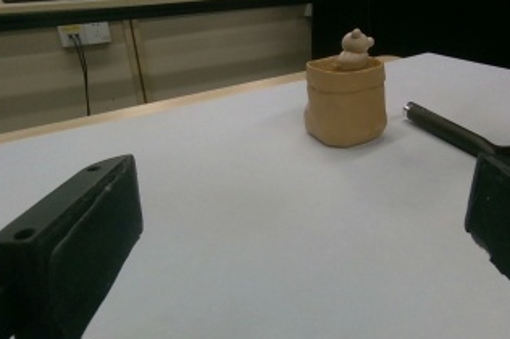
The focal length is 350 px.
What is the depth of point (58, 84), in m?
1.32
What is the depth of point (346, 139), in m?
0.34
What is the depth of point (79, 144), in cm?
37.2
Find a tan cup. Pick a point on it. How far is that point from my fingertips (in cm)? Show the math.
Where the fingertips would meet: pixel (300, 166), depth ≈ 11.2 cm
Tan cup: pixel (344, 115), depth ≈ 32.8 cm
Ahead = object depth - fingertip depth = 32.8 - 11.2 = 21.6 cm
Right of the fingertips ≈ 6.2 cm
Down from the fingertips ≈ -3.5 cm
Total distance = √(ahead² + right² + down²) = √(21.6² + 6.2² + (-3.5)²) = 22.7 cm
